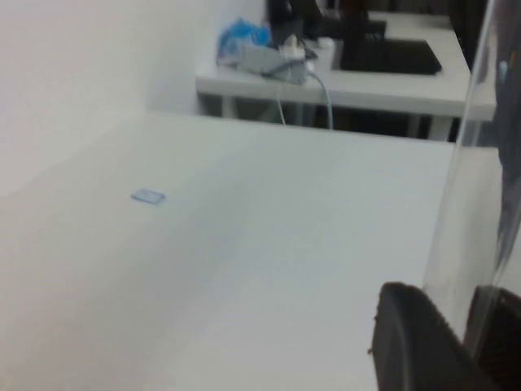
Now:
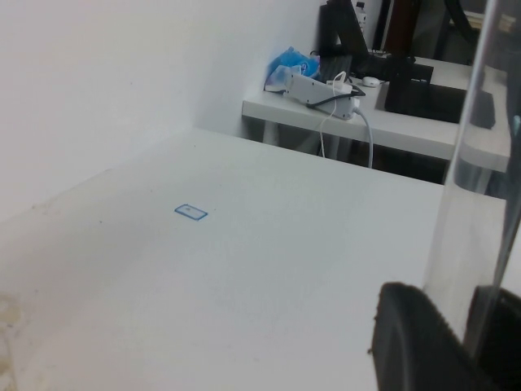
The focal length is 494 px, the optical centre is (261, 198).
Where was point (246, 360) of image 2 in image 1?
[212, 338]
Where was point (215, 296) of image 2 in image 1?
[177, 279]
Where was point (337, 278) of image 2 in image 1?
[300, 244]
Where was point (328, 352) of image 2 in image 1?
[294, 319]
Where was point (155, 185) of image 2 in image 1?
[109, 174]
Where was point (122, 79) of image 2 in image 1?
[59, 68]
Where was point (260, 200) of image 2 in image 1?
[219, 176]
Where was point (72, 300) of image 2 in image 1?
[28, 302]
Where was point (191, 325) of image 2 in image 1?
[154, 311]
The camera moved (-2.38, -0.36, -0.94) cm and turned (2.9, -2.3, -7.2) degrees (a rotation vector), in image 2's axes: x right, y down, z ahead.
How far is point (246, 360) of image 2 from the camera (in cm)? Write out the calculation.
Same point in image 1: (212, 338)
Lens distortion: small
Corrected for the turn = (212, 338) rotated by (-2.9, 2.3, 7.2) degrees = (212, 359)
Disparity in x = 212 − 246 = -34 px
Pixels from centre = 212 − 261 = -49 px
Depth = (focal length × move right − pixels from centre × move ahead) ÷ disparity = (494 × (-2.38) − (-49) × (-0.94)) ÷ (-34) = (-1175.72 − 46.06) ÷ (-34) = -1221.78 ÷ (-34) = 35.9 cm
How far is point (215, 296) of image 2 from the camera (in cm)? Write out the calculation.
Same point in image 1: (177, 279)
Lens distortion: small
Corrected for the turn = (177, 279) rotated by (-2.9, 2.3, 7.2) degrees = (186, 294)
Disparity in x = 186 − 215 = -29 px
Pixels from centre = 186 − 261 = -75 px
Depth = (focal length × move right − pixels from centre × move ahead) ÷ disparity = (494 × (-2.38) − (-75) × (-0.94)) ÷ (-29) = (-1175.72 − 70.5) ÷ (-29) = -1246.22 ÷ (-29) = 43.0 cm
